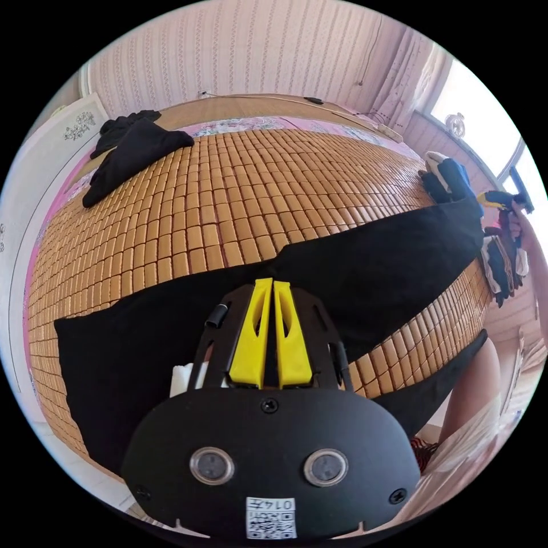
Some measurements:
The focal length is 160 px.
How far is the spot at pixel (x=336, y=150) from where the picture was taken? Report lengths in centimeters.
45.5
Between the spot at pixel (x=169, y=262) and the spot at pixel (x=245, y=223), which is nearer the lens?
spot at pixel (x=169, y=262)
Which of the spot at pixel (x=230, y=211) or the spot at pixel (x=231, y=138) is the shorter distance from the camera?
spot at pixel (x=230, y=211)
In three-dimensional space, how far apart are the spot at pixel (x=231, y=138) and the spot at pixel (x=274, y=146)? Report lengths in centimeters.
16.9
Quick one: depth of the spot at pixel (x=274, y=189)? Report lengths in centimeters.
32.4
